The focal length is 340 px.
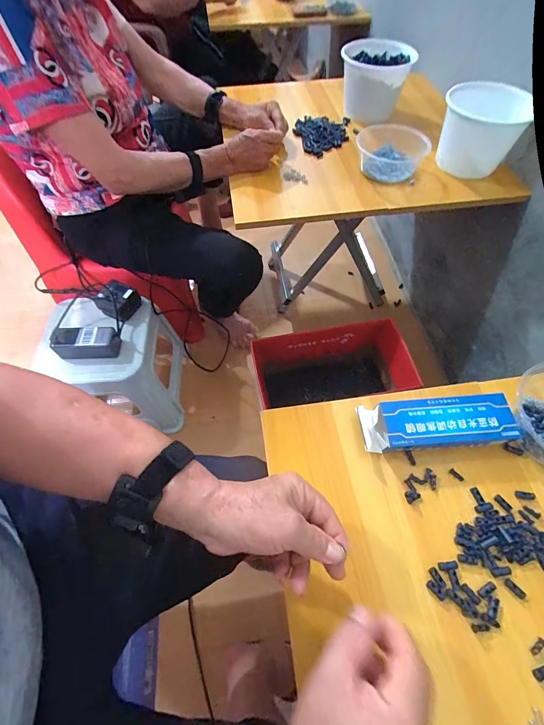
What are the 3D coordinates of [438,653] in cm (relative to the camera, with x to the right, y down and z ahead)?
(15.1, 26.5, 30.7)

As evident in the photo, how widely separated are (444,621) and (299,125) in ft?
3.18

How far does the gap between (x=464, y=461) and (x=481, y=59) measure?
1.49m

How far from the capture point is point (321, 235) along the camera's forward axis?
3.921 feet

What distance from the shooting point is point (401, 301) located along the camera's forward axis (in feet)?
3.95

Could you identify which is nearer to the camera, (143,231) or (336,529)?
(336,529)

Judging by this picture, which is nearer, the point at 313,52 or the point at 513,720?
the point at 513,720

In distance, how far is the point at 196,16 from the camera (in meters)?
1.16

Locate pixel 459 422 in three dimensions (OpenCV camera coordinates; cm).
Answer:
(21.8, 7.0, 39.1)

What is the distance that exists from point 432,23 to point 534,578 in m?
1.50

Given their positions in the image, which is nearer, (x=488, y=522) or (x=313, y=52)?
(x=488, y=522)

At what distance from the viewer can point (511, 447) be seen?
402 millimetres

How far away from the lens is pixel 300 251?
1260 mm

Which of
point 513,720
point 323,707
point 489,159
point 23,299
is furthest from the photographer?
point 23,299

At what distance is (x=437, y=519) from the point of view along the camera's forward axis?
1.203ft

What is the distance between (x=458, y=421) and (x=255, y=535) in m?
0.27

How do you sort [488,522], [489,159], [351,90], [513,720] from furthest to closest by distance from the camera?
[351,90] > [489,159] > [488,522] > [513,720]

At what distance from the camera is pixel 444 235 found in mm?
1113

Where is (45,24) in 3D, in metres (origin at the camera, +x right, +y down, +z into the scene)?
(-0.393, -0.585, 0.583)

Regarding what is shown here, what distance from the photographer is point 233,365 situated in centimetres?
107.4

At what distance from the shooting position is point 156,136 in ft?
2.64

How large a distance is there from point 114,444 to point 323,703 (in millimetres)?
229

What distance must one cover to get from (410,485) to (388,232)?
3.406 ft
